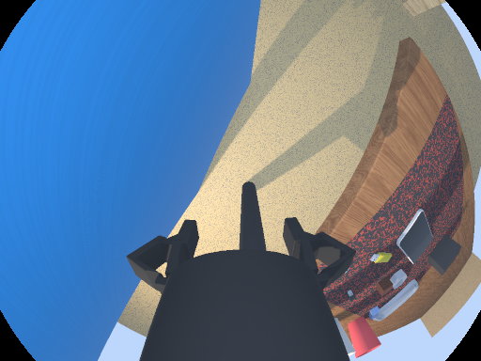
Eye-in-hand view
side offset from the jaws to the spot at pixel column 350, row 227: Right by 0.136 metres
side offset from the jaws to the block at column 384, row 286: Right by 0.277 metres
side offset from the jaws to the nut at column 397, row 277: Right by 0.318 metres
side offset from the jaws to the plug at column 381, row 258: Right by 0.222 metres
